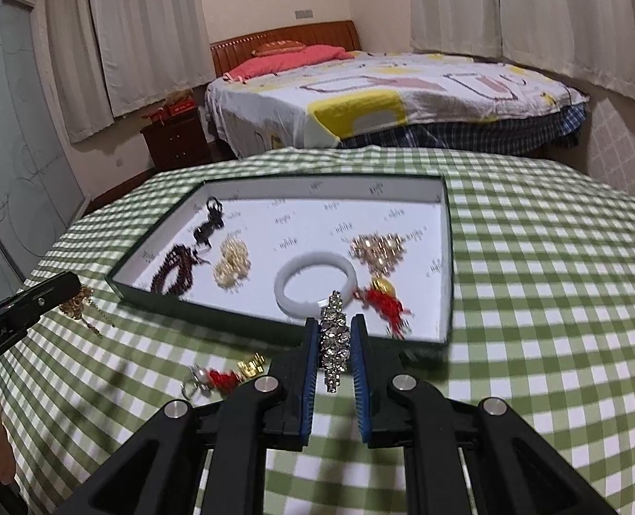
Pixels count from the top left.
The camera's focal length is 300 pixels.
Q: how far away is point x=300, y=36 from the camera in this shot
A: Roughly 2098 millimetres from the viewpoint.
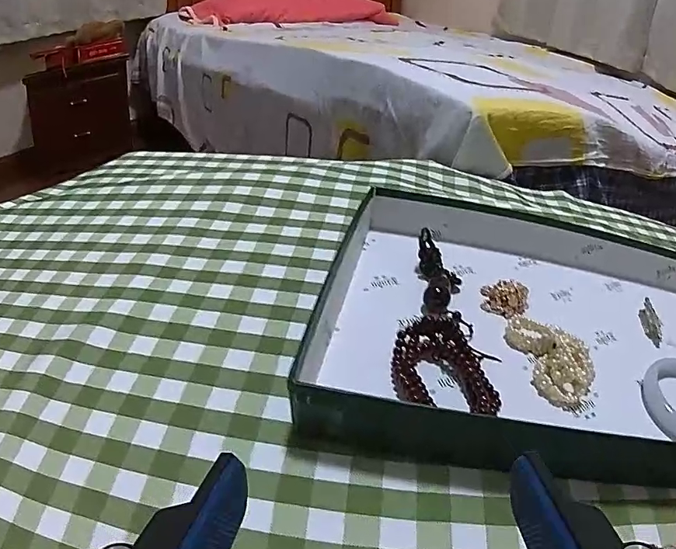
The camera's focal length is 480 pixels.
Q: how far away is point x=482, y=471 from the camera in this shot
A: Roughly 191 millimetres from the viewpoint.
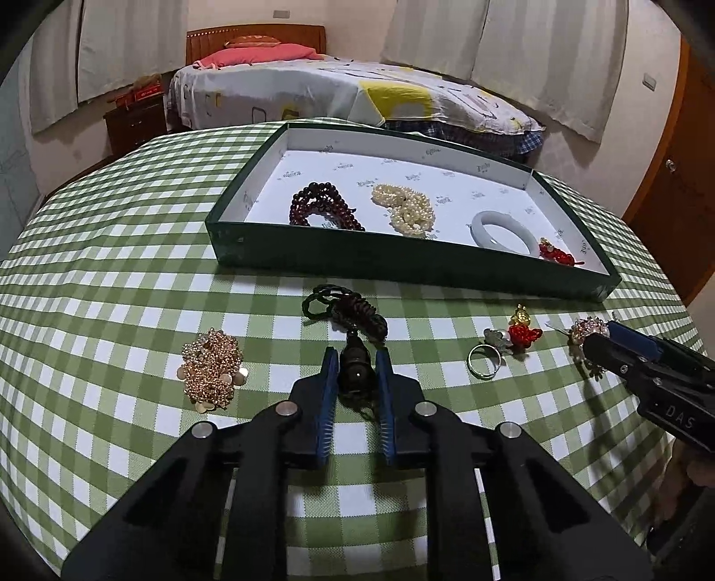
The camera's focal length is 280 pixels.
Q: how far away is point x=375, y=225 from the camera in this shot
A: Roughly 206 millimetres from the viewpoint.
